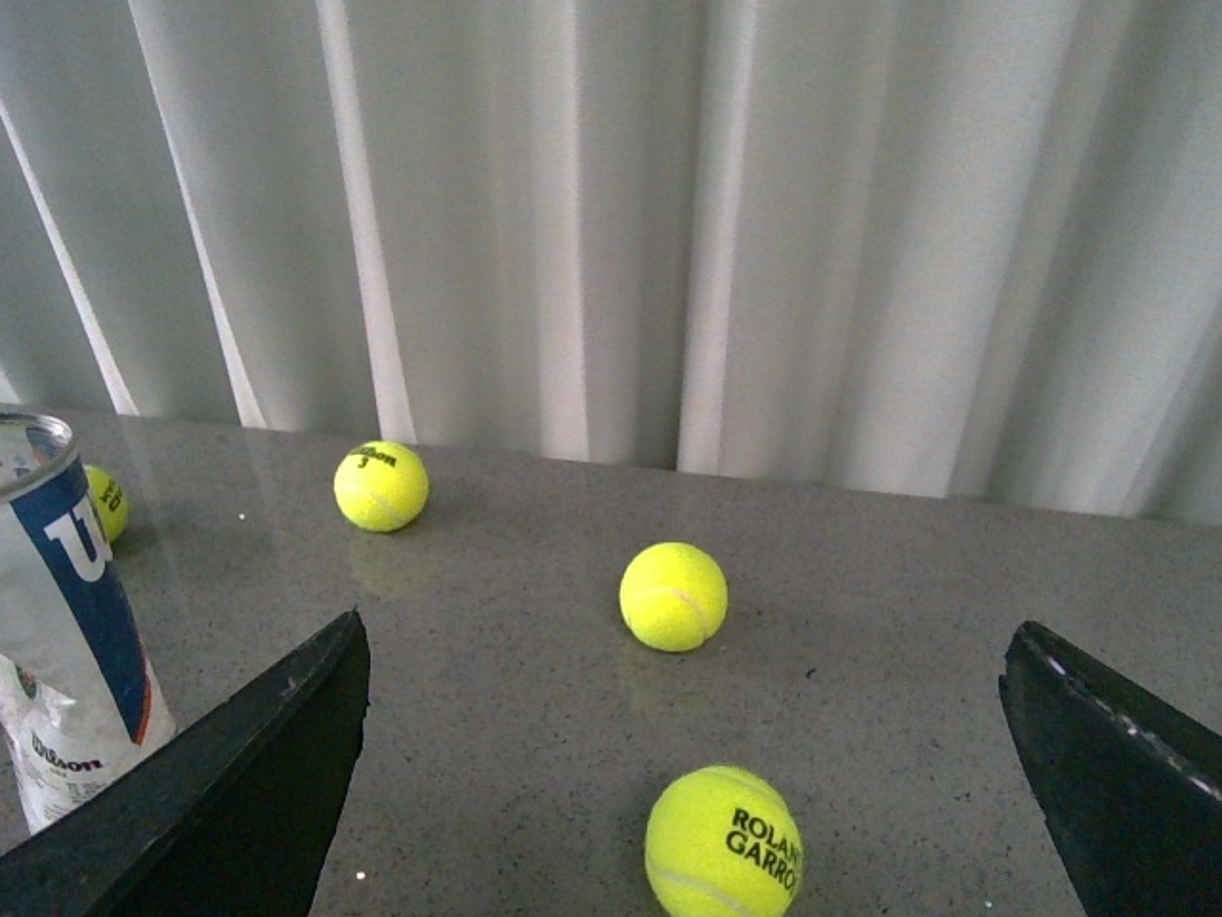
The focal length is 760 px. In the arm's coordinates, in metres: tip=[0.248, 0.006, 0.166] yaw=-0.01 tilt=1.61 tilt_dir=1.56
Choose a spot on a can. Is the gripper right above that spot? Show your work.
Can: pixel (67, 610)
Going straight down, the gripper lands: below the picture
Gap right in the picture ≈ -0.197 m
Gap up in the picture ≈ 0.127 m
Picture right, in the arm's axes = (cos(yaw), sin(yaw)) = (cos(-0.01), sin(-0.01)) = (1.000, -0.010)
Picture up, in the arm's axes = (-sin(yaw), cos(yaw)) = (0.010, 1.000)
Move = gap right * picture right + gap up * picture up = -0.197 * (1.000, -0.010) + 0.127 * (0.010, 1.000) = (-0.196, 0.129) m
Goal = tip + move = (0.248, 0.006) + (-0.196, 0.129) = (0.052, 0.135) m
Distance to move = sqrt((-0.196)^2 + 0.129^2) = 0.235 m
Lined up (within 0.02 m)? 0.235 >= 0.02, so no
